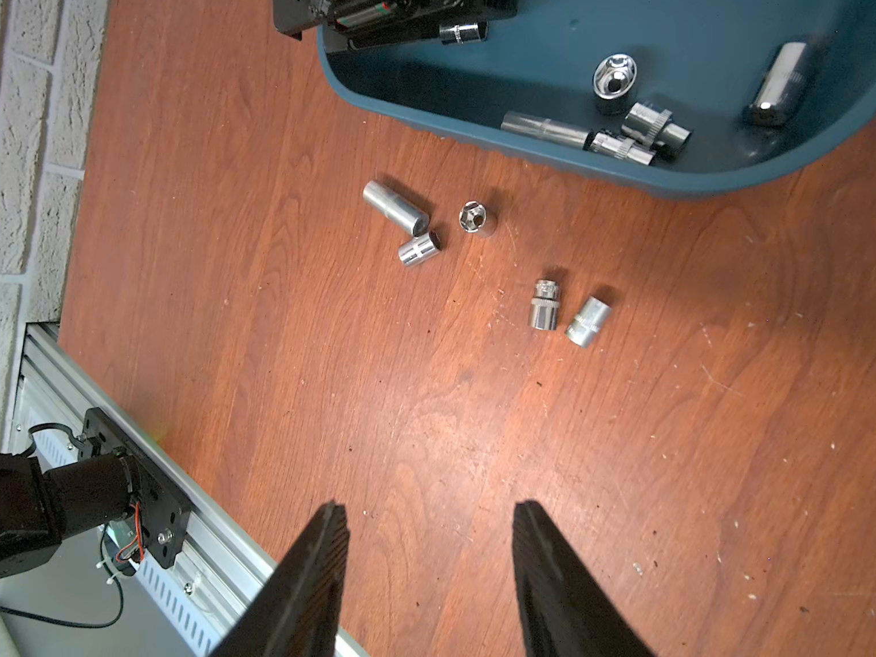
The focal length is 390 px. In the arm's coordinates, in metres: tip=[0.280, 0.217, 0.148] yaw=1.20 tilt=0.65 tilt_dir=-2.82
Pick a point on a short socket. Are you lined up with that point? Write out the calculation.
Short socket: pixel (585, 326)
Spot straight below the gripper: (544, 410)
Offset right in the image ≈ 0.023 m
Offset up in the image ≈ 0.045 m
Image right, in the arm's axes = (cos(yaw), sin(yaw)) = (cos(1.20), sin(1.20)) = (0.362, 0.932)
Image up, in the arm's axes = (-sin(yaw), cos(yaw)) = (-0.932, 0.362)
Move = offset right × image right + offset up × image up = 0.023 × (0.362, 0.932) + 0.045 × (-0.932, 0.362) = (-0.034, 0.038) m
Target = tip + move = (0.280, 0.217) + (-0.034, 0.038) = (0.246, 0.255) m
Length of the move = √((-0.034)² + 0.038²) = 0.051 m
Lined up (within 0.02 m)? 0.051 ≥ 0.02, so no
